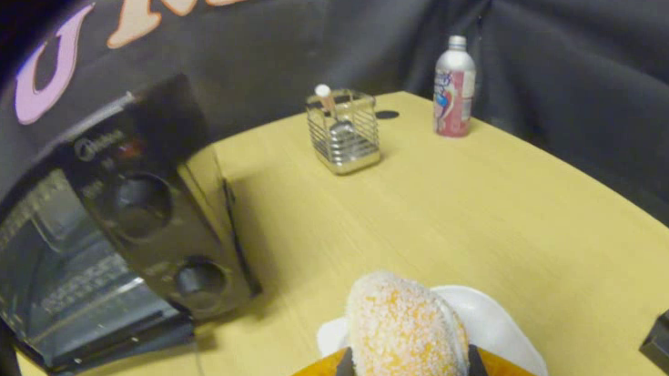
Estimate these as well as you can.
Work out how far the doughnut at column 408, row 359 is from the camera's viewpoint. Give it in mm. It's about 98 mm away.
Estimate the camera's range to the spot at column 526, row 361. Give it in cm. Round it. It's about 13 cm away.
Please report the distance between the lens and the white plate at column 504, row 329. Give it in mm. Its depth is about 159 mm.
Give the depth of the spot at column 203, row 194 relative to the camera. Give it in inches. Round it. The camera is 7 in from the spot at column 203, row 194.
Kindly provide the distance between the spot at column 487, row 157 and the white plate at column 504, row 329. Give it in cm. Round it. That's roughly 34 cm.
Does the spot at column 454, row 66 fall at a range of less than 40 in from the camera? yes
